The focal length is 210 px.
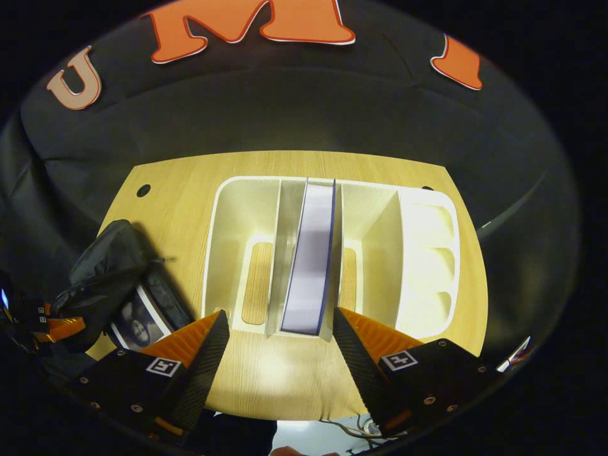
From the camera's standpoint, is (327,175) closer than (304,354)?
No

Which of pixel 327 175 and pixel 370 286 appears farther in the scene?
pixel 327 175

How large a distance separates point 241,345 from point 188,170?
21.11 inches

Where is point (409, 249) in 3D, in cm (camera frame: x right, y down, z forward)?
(13.3, 2.9, 22.9)

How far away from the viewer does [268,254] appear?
0.386 meters

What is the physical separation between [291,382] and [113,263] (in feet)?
1.446

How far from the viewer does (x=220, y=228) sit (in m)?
0.266

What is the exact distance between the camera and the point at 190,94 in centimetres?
28.7

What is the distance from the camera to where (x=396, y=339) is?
0.291 ft

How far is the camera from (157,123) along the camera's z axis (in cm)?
35.0

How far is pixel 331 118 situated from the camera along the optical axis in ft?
1.250

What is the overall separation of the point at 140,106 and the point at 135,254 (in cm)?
40.5

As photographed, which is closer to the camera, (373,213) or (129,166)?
(373,213)

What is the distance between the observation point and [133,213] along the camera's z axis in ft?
1.410

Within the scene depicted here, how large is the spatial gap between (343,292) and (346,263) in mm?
63

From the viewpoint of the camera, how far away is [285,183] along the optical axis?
259 millimetres

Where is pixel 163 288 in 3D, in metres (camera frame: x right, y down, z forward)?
(-0.264, 0.131, 0.303)

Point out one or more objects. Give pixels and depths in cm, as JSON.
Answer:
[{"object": "white bookshelf", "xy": [239, 209], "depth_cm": 31.3}]
